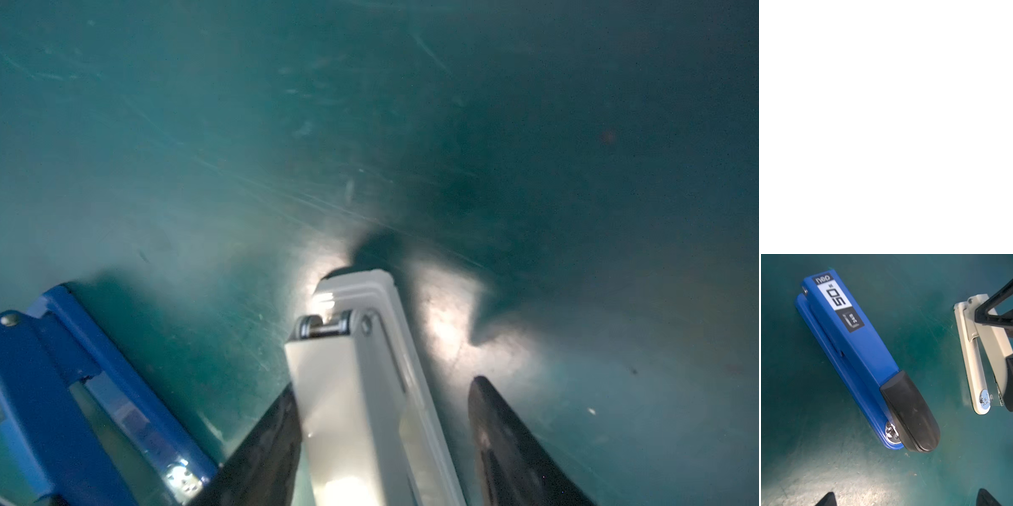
In 3D, how far are the fingertips from the blue stapler near (860, 358)?
8.6 cm
